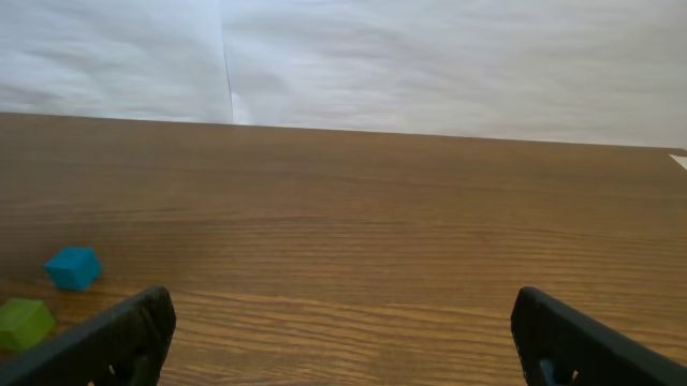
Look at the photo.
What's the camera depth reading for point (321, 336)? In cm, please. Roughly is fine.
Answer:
28
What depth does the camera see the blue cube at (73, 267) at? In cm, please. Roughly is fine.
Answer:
30
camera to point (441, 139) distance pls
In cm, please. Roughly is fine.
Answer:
61
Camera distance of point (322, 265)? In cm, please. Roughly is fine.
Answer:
35
